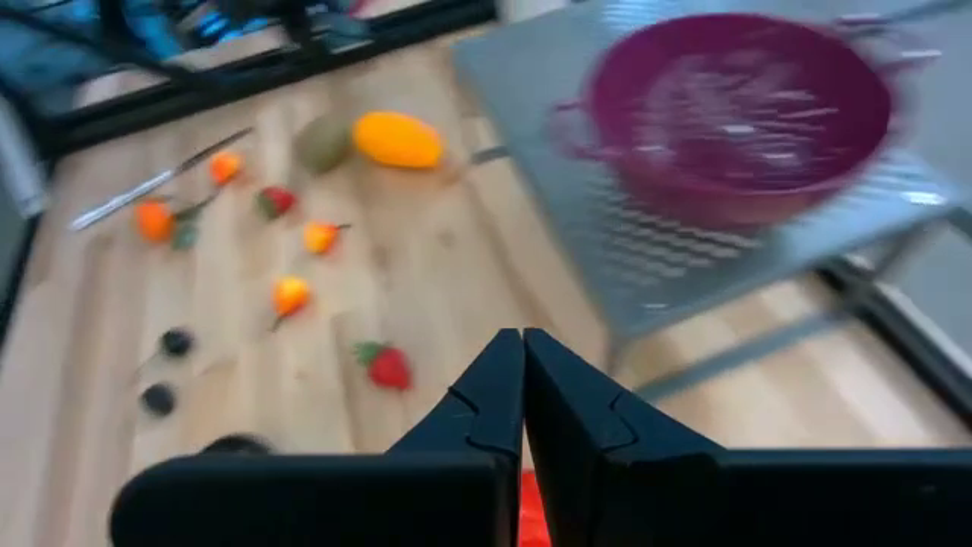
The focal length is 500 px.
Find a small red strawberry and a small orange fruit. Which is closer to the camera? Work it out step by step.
Small red strawberry: pixel (383, 357), depth ≈ 39.6 cm
Small orange fruit: pixel (154, 215), depth ≈ 51.7 cm
Depths: 39.6 < 51.7
Closer: small red strawberry
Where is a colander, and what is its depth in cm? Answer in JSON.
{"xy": [737, 105], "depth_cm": 30.2}
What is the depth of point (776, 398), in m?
0.358
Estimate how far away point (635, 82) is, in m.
0.290
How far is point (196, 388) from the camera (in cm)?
42.8
